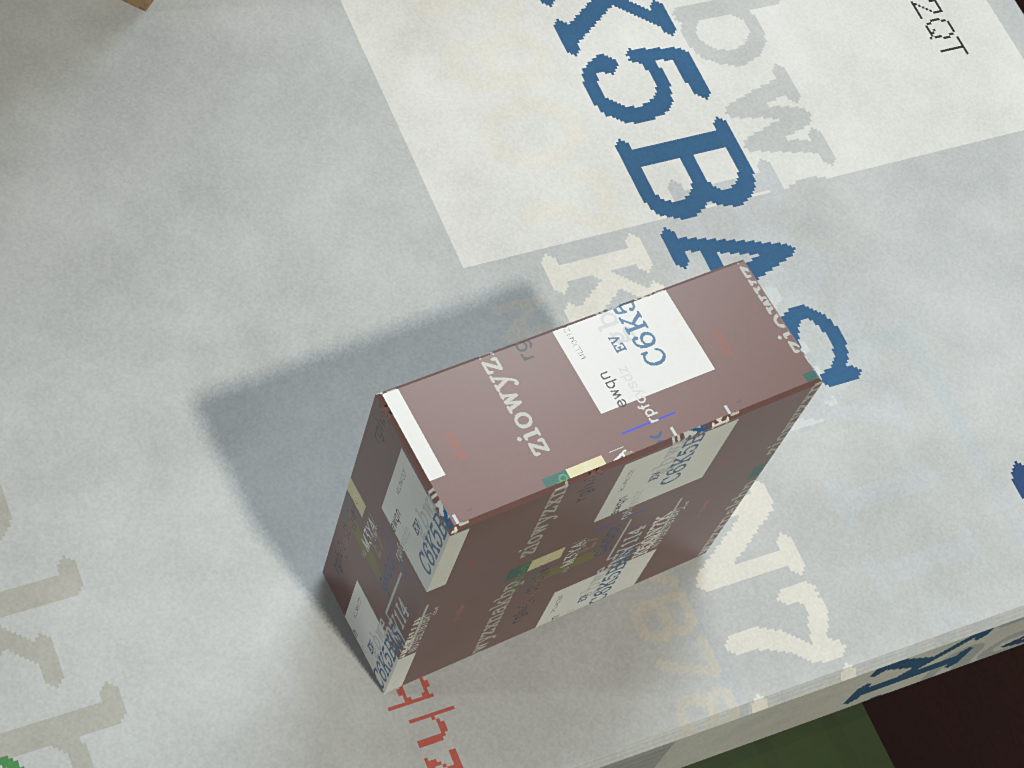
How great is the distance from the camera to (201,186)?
0.44 meters

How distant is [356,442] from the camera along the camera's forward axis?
41.6 cm

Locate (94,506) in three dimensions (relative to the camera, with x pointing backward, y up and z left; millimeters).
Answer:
(-397, -25, 84)

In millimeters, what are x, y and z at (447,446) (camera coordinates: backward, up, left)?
(-333, -11, 11)

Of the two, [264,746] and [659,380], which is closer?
[659,380]

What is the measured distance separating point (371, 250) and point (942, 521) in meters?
0.14

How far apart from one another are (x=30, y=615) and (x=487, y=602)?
9.0 centimetres

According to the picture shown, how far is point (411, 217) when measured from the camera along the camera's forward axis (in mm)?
447

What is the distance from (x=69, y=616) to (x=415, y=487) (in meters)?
0.09

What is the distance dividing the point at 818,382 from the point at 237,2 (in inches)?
7.39

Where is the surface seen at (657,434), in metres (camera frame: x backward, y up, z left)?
(-0.343, -0.009, -0.025)

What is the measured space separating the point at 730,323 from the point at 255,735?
0.12m

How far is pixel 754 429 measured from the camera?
36.0 cm

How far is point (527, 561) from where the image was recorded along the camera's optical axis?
361 millimetres

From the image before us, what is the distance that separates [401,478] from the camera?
1.110 ft

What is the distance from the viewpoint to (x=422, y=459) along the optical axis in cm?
33.1

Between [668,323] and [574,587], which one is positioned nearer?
[668,323]

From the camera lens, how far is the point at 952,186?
485 millimetres

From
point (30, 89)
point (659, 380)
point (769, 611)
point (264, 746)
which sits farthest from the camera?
point (30, 89)

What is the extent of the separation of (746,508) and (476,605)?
8.4 cm

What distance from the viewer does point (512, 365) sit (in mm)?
343

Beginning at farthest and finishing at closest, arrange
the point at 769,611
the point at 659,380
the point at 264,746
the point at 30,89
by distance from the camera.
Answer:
the point at 30,89
the point at 769,611
the point at 264,746
the point at 659,380
